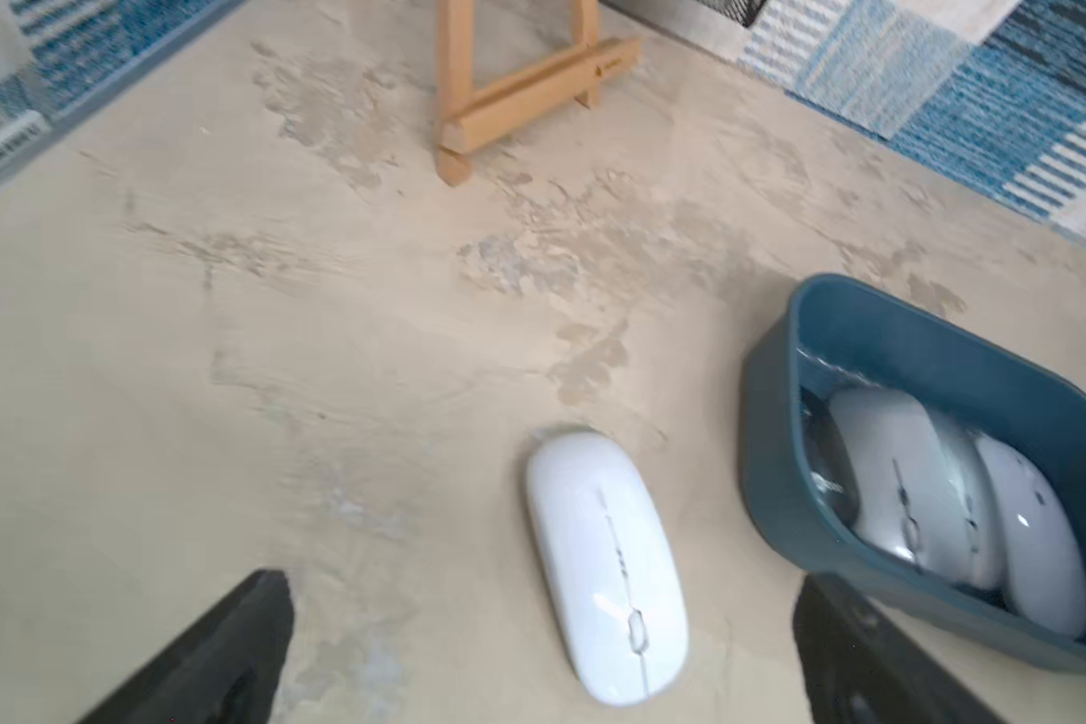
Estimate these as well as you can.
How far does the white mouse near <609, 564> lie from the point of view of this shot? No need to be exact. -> approx. 9 in
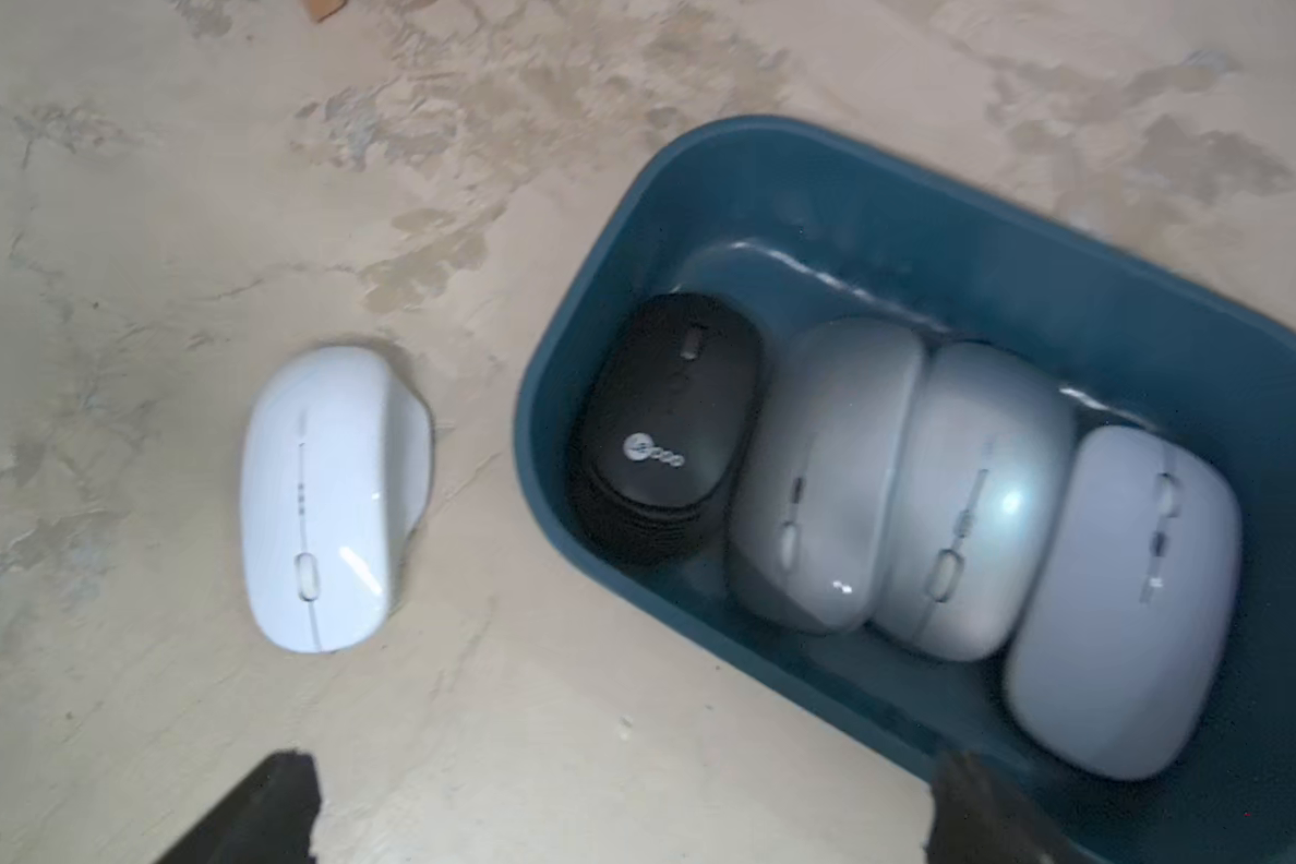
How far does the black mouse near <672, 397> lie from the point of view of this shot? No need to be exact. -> approx. 11 in
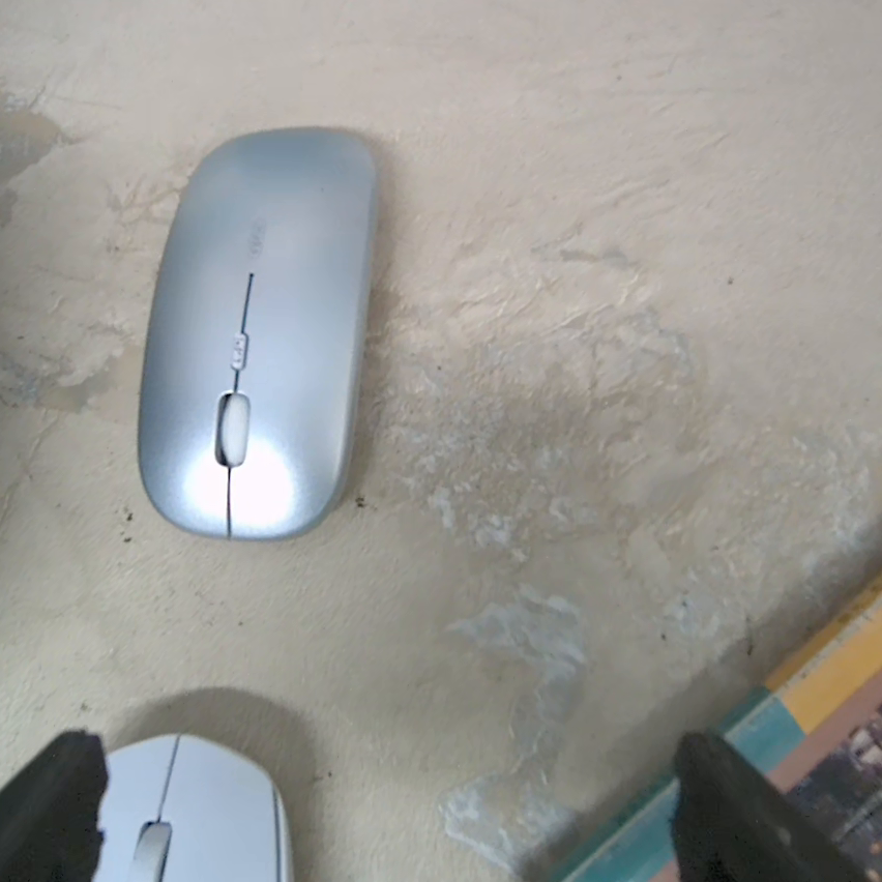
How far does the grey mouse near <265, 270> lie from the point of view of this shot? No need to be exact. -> approx. 7 in
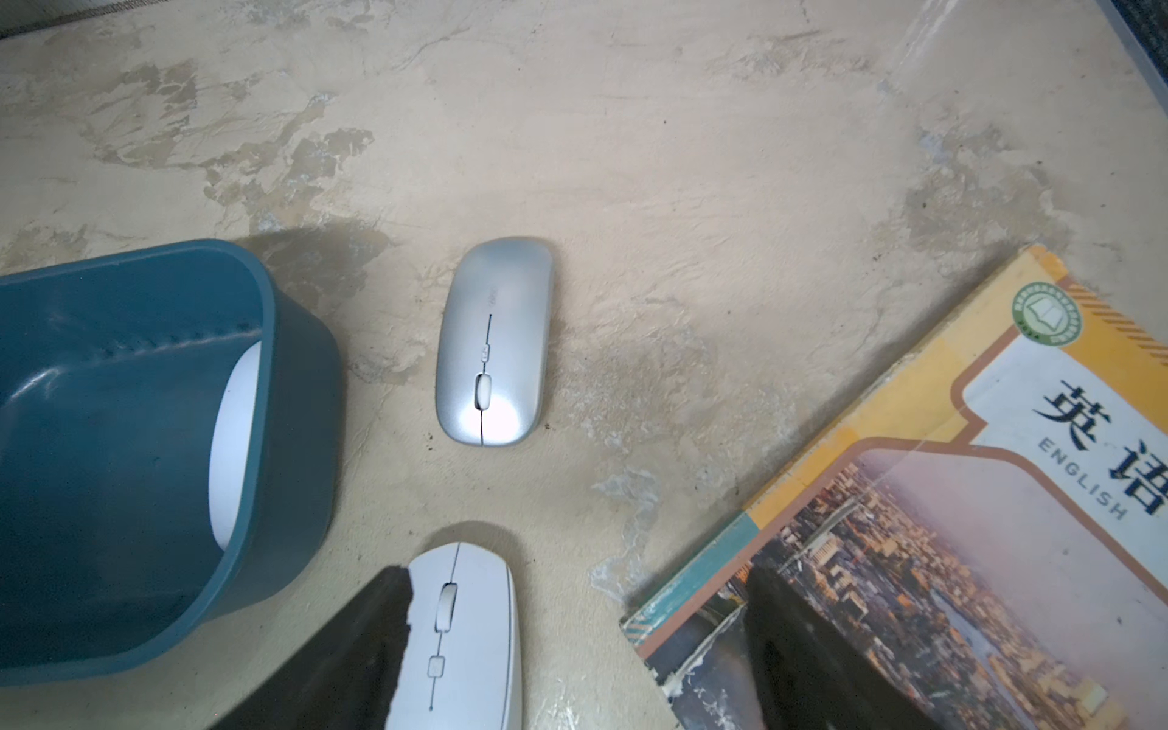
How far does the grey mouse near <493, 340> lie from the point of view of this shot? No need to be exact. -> approx. 8 in
